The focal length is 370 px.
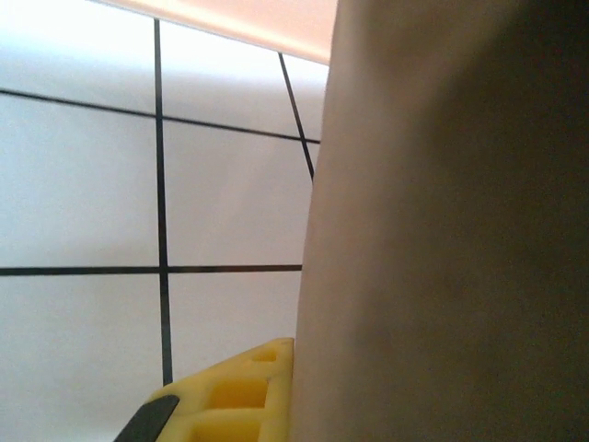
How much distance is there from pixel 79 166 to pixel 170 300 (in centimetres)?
8.4

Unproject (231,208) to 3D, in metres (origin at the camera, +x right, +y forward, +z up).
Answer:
(-0.035, 0.209, 0.008)

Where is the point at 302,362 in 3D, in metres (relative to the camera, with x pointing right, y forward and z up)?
(0.002, 0.068, -0.026)

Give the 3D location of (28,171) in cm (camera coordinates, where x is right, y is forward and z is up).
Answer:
(-12.6, 17.1, 2.4)

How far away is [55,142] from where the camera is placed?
7.27 inches

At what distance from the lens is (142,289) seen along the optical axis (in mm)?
166

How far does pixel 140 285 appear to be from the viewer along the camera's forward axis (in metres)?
0.167

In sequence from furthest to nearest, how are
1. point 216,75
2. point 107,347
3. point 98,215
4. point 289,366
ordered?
point 216,75, point 98,215, point 107,347, point 289,366

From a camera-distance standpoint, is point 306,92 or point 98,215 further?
point 306,92

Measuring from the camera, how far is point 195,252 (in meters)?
0.186

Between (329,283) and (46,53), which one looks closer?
(329,283)

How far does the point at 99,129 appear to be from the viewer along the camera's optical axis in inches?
7.84

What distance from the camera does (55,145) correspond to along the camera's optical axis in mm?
184

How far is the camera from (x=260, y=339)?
178 mm

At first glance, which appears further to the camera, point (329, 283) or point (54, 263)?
point (54, 263)

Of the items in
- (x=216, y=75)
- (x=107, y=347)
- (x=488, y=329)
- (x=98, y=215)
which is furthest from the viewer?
(x=216, y=75)

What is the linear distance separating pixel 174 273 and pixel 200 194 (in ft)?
0.163

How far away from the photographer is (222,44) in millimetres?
283

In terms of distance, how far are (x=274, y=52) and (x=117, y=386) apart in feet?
0.890

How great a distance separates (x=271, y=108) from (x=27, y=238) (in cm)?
17.5

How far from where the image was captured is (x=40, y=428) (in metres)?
0.128

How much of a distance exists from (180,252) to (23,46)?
152mm

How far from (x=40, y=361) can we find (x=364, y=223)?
14.4cm
